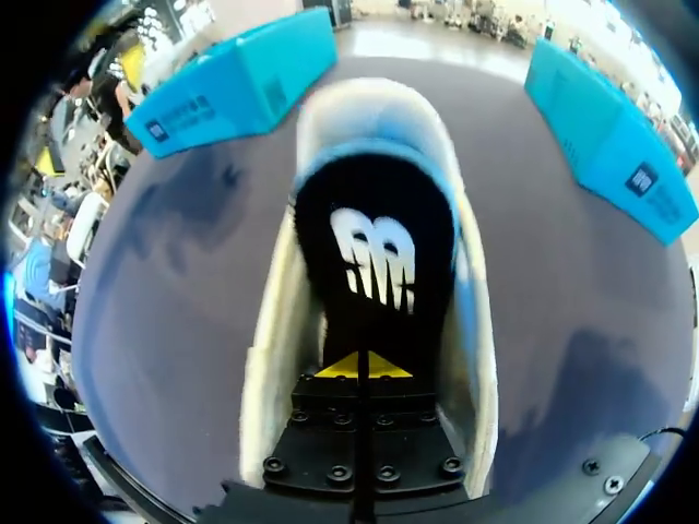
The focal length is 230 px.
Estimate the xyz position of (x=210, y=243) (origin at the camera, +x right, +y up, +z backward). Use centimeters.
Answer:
(-16.0, 2.5, -19.9)

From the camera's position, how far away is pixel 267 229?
0.20m

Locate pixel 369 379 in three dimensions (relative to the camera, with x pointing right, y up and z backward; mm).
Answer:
(2, -41, -78)

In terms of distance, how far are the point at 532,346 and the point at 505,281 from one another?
59 millimetres

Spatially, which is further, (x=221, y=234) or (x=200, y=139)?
(x=200, y=139)

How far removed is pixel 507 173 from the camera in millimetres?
196

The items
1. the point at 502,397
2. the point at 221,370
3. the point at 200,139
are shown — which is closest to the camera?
the point at 502,397

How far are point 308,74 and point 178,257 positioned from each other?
340mm

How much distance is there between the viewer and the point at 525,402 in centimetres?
12.3

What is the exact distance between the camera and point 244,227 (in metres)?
0.20

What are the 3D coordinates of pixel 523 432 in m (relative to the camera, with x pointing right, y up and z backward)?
(0.125, -0.130, -0.113)

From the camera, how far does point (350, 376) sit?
0.08 m

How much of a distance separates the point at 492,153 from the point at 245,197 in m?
0.28

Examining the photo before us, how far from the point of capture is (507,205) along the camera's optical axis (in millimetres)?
182

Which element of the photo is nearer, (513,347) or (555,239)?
(513,347)

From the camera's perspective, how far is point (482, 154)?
20.7cm

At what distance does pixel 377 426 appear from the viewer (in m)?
0.06

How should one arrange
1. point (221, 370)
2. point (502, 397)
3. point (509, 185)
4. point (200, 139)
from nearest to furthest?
point (502, 397) → point (221, 370) → point (509, 185) → point (200, 139)

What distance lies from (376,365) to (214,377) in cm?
15.6

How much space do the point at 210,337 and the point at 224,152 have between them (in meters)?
0.25

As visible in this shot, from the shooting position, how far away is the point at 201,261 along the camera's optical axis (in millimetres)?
192

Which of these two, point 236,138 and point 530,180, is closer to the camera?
point 530,180
